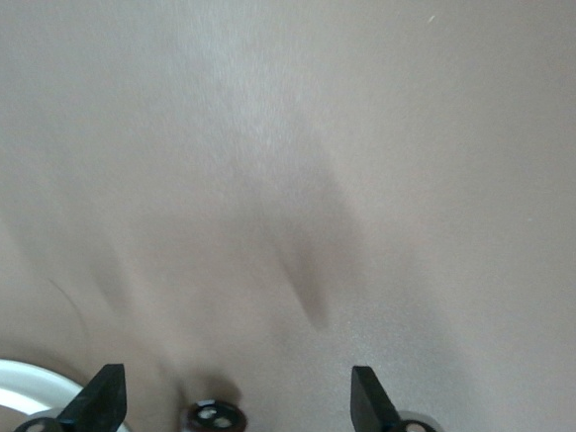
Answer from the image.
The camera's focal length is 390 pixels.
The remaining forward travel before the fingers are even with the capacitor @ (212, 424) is 6 mm.
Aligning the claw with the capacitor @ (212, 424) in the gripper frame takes 12 mm left and 21 mm down.
